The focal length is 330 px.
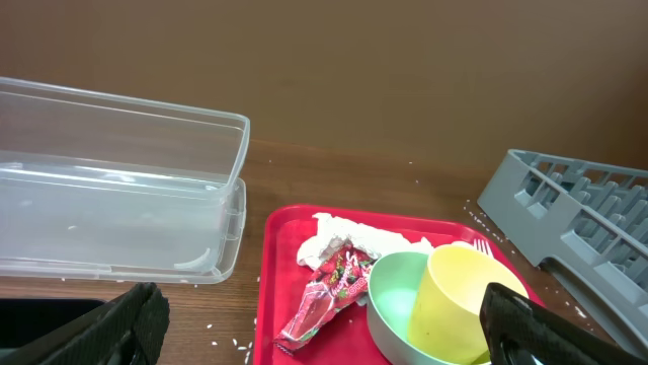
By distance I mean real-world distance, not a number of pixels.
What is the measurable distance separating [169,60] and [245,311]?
16.68 inches

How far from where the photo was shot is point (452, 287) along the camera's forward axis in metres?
0.28

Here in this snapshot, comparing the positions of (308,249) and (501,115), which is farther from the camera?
(501,115)

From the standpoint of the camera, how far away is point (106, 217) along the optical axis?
26.4 cm

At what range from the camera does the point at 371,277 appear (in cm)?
29.3

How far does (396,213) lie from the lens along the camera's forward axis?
0.48 metres

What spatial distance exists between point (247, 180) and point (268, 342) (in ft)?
0.85

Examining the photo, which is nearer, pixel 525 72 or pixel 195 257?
pixel 195 257

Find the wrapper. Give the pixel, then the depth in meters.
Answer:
(328,294), 0.304 meters

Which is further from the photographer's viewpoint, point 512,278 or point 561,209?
point 561,209

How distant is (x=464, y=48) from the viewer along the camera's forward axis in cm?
57.1

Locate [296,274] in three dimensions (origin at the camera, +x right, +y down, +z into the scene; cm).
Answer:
(-2.9, 9.3, 33.6)

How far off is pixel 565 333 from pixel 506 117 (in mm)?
685

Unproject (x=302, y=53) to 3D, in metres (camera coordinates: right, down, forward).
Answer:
(-0.037, -0.214, 0.542)

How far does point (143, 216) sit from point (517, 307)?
0.870 ft

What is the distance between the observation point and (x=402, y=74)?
58.1cm

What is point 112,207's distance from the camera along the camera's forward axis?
255 millimetres

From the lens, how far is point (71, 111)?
0.38m
